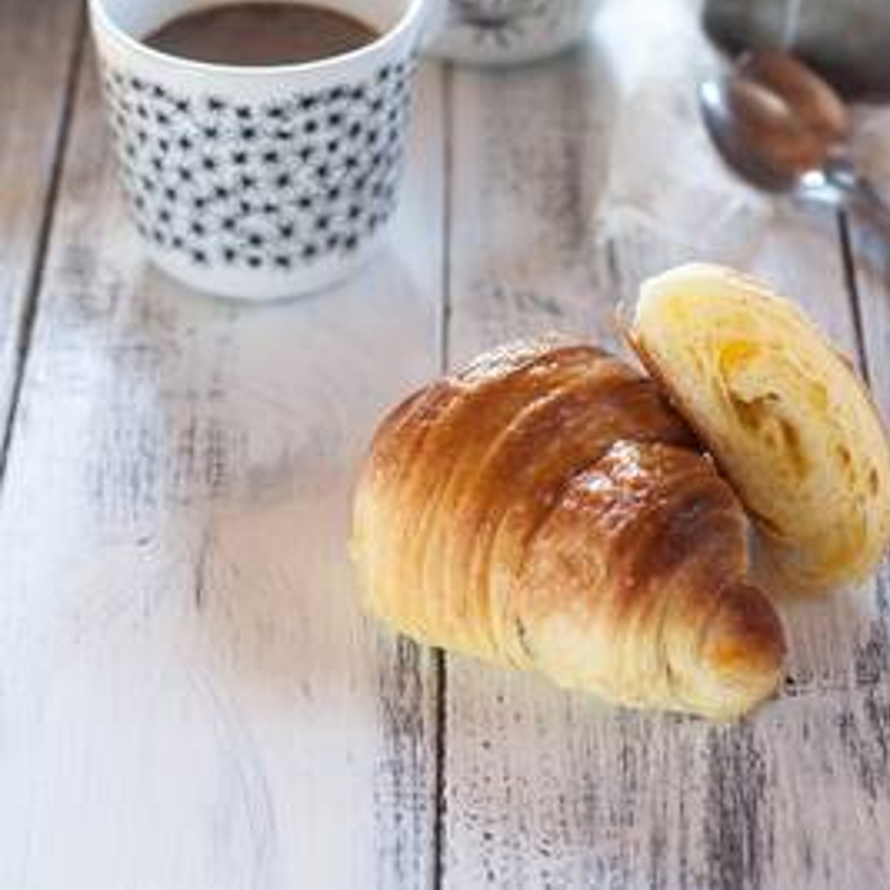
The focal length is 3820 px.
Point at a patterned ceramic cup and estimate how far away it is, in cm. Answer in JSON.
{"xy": [265, 125], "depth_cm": 82.6}
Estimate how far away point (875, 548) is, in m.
0.777
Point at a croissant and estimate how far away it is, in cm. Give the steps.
Location: (565, 535)
Edge pixels: (385, 425), (781, 665)
Size in the image = sqrt((781 - 385)^2 + (665 - 425)^2) = 463 px
Actual size: about 9.1 cm
Distance = focal length * actual size / size in the image = 3820 * 9.1 / 463 = 75.1 cm
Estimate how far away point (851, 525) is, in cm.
77.4
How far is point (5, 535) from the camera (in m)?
0.796
